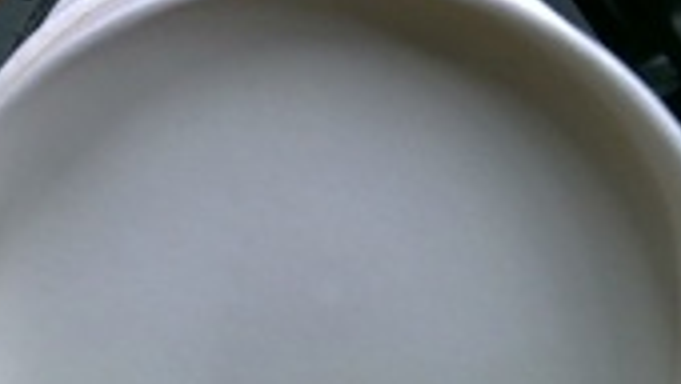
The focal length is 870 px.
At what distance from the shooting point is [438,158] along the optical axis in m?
0.077

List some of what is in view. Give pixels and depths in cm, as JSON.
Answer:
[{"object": "cup", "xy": [326, 346], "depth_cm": 7.8}]

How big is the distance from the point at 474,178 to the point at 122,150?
0.099 feet

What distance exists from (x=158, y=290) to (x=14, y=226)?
0.014 metres

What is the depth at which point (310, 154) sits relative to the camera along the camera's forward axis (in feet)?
0.246

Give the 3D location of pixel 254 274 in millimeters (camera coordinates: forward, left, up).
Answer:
(76, 8, -7)

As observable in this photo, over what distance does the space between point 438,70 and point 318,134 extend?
0.011 meters

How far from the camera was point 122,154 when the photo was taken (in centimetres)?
7.2

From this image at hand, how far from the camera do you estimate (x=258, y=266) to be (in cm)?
7.6

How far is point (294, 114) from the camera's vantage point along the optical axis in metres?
0.074

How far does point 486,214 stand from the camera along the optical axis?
7.8cm

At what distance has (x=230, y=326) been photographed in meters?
0.077

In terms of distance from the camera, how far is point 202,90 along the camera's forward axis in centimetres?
7.1

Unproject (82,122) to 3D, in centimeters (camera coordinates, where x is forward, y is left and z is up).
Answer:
(6.9, 2.1, 0.6)
